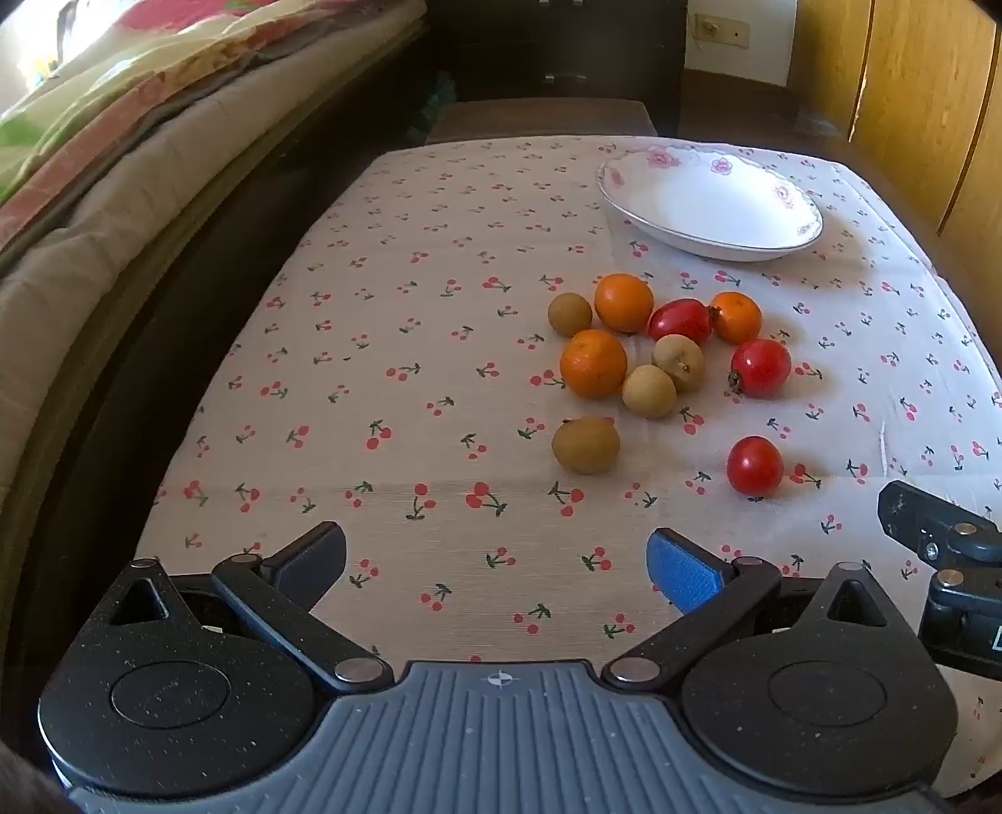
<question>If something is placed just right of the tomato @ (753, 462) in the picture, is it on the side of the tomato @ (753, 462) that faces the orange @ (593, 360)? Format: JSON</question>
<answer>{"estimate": "no"}</answer>
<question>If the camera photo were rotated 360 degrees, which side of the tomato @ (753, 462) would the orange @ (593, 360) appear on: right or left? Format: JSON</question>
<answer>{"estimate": "left"}</answer>
